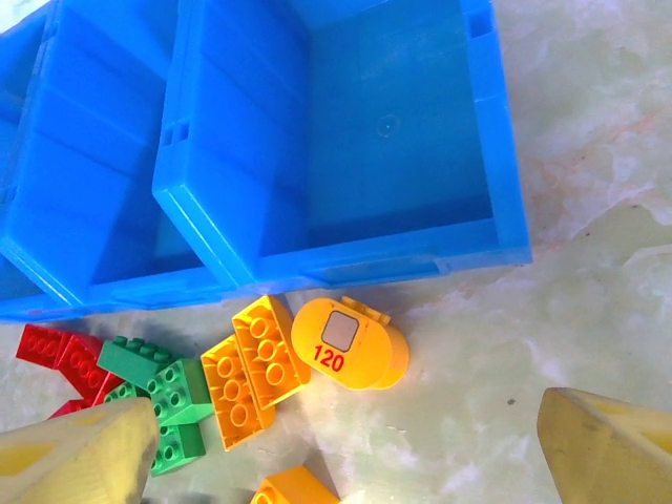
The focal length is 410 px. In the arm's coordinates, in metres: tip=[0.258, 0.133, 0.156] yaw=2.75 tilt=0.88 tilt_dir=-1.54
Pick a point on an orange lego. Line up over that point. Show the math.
Orange lego: pixel (242, 419)
Where the gripper would land: (471, 402)
Gap right in the image ~ -0.136 m
Gap up in the image ~ -0.008 m
Image right, in the arm's axes = (cos(yaw), sin(yaw)) = (cos(2.75), sin(2.75)) = (-0.924, 0.382)
Image up, in the arm's axes = (-sin(yaw), cos(yaw)) = (-0.382, -0.924)
Move = gap right * image right + gap up * image up = -0.136 * (-0.924, 0.382) + (-0.008) * (-0.382, -0.924) = (0.129, -0.045) m
Goal = tip + move = (0.258, 0.133) + (0.129, -0.045) = (0.387, 0.088) m
Length of the move = sqrt(0.129**2 + (-0.045)**2) = 0.137 m
Already lined up (within 0.02 m)? 0.137 >= 0.02, so no
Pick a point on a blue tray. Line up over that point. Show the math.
Blue tray: pixel (337, 152)
Where the gripper would land: (471, 402)
Gap right in the image ~ -0.070 m
Gap up in the image ~ 0.170 m
Image right, in the arm's axes = (cos(yaw), sin(yaw)) = (cos(2.75), sin(2.75)) = (-0.924, 0.382)
Image up, in the arm's axes = (-sin(yaw), cos(yaw)) = (-0.382, -0.924)
Move = gap right * image right + gap up * image up = -0.070 * (-0.924, 0.382) + 0.170 * (-0.382, -0.924) = (0.000, -0.184) m
Goal = tip + move = (0.258, 0.133) + (0.000, -0.184) = (0.258, -0.051) m
Length of the move = sqrt(0.000**2 + (-0.184)**2) = 0.184 m
Already lined up (within 0.02 m)? 0.184 >= 0.02, so no
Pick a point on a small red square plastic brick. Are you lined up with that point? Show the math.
Small red square plastic brick: pixel (43, 343)
Where the gripper would land: (471, 402)
Gap right in the image ~ -0.361 m
Gap up in the image ~ 0.054 m
Image right, in the arm's axes = (cos(yaw), sin(yaw)) = (cos(2.75), sin(2.75)) = (-0.924, 0.382)
Image up, in the arm's axes = (-sin(yaw), cos(yaw)) = (-0.382, -0.924)
Move = gap right * image right + gap up * image up = -0.361 * (-0.924, 0.382) + 0.054 * (-0.382, -0.924) = (0.313, -0.188) m
Goal = tip + move = (0.258, 0.133) + (0.313, -0.188) = (0.571, -0.055) m
Length of the move = sqrt(0.313**2 + (-0.188)**2) = 0.365 m
Lined up (within 0.02 m)? 0.365 >= 0.02, so no
